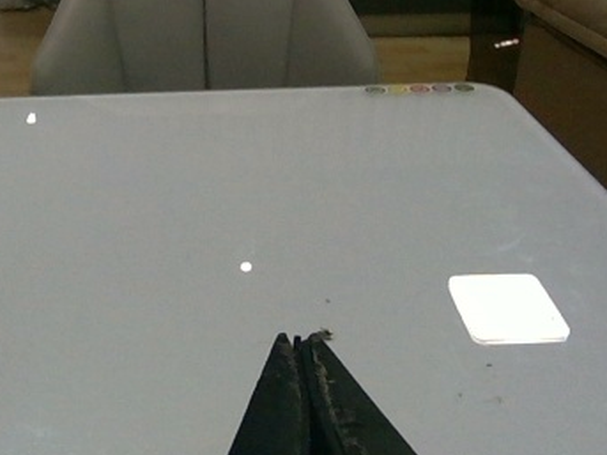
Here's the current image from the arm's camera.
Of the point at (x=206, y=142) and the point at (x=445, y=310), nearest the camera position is the point at (x=445, y=310).
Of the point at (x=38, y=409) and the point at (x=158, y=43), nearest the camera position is the point at (x=38, y=409).
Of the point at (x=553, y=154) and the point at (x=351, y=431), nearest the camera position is the point at (x=351, y=431).
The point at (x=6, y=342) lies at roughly 0.482m from the camera.
